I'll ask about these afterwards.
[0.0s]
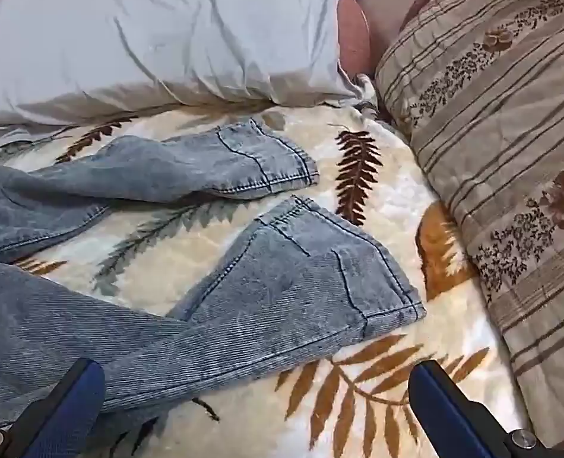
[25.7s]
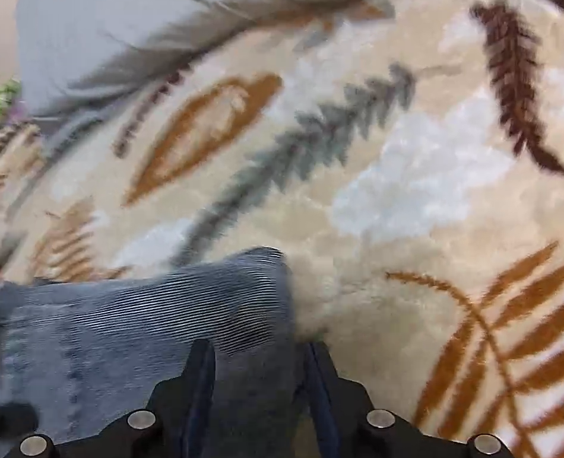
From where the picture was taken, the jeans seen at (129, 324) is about sixteen centimetres away.
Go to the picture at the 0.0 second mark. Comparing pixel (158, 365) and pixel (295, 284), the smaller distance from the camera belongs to pixel (158, 365).
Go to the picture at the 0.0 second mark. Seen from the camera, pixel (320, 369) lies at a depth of twenty-four centimetres.
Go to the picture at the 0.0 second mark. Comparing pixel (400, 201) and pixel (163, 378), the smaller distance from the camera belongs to pixel (163, 378).
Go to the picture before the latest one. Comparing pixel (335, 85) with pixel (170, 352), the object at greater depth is pixel (335, 85).
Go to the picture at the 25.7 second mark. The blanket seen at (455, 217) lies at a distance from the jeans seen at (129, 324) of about seventeen centimetres.
